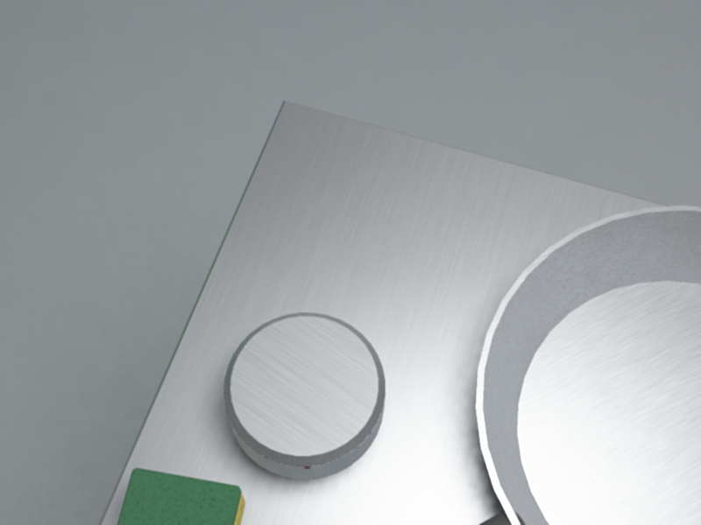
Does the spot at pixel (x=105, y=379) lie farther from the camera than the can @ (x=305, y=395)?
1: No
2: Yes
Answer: 2
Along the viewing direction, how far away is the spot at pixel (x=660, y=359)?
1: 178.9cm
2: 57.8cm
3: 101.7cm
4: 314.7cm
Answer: 2
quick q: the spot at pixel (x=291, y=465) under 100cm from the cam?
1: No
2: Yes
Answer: 2
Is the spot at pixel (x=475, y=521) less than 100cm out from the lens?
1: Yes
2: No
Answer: 1
